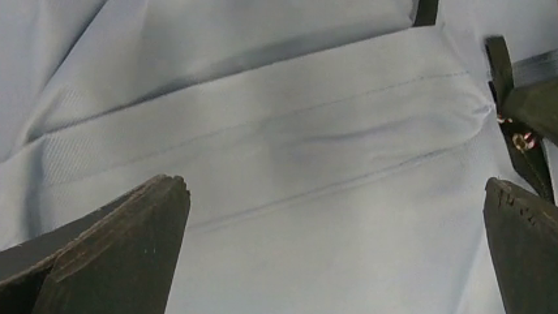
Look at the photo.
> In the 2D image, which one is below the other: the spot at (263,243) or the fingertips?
the spot at (263,243)
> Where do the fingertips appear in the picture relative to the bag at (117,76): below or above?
below
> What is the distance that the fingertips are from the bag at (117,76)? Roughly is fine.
roughly 130 mm
